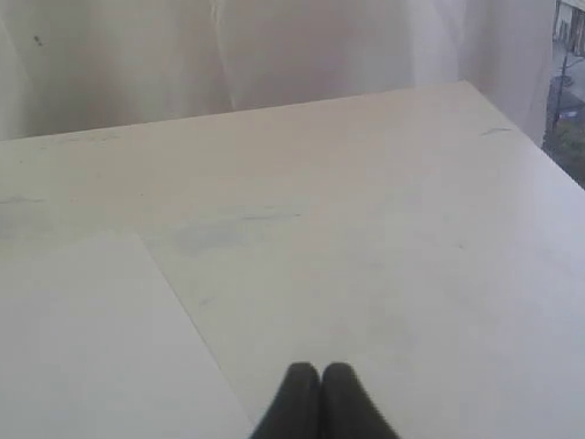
sideways alignment to the paper located at (92, 413)	left: 12.6 centimetres
TCP to the paper located at (92, 413) along tool axis	18.3 centimetres
